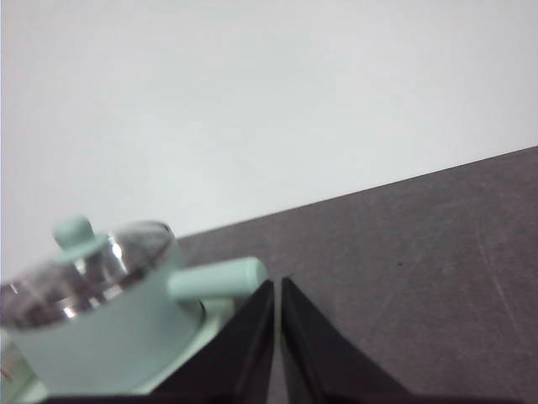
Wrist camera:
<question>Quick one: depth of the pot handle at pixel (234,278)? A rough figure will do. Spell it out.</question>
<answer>thirty-one centimetres</answer>
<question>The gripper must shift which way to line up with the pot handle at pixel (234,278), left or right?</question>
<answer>left</answer>
